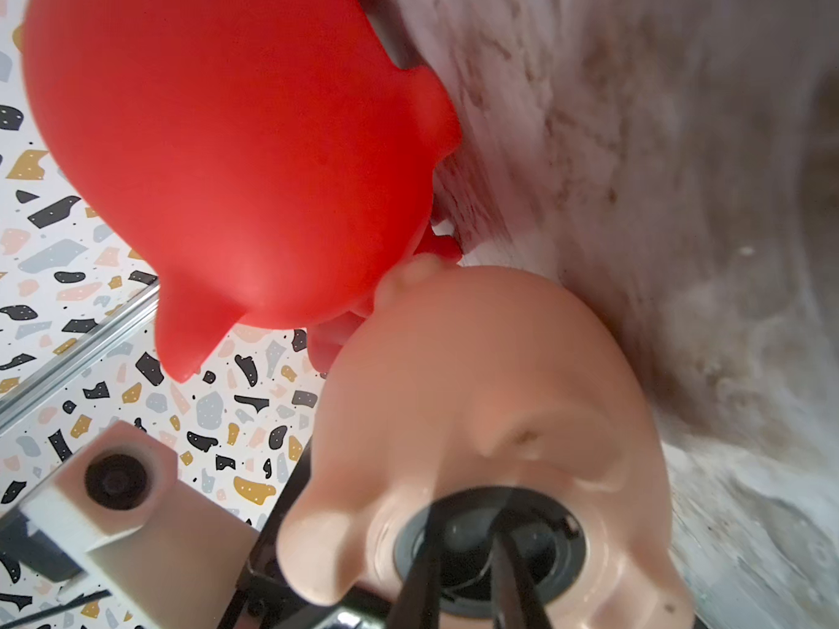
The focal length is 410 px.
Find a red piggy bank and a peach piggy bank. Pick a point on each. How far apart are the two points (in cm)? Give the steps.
Red piggy bank: at (236, 126), depth ~ 10.0 cm
Peach piggy bank: at (482, 389), depth ~ 8.6 cm
Offset in the image plane ~ 8.3 cm
Depth offset = 10.0 - 8.6 = 1.4 cm
Total distance = sqrt(offset in the image plane**2 + depth offset**2) = sqrt(8.3**2 + 1.4**2) = 8.4 cm
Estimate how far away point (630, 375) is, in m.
0.106
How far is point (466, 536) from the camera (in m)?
0.093
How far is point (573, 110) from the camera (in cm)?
7.5
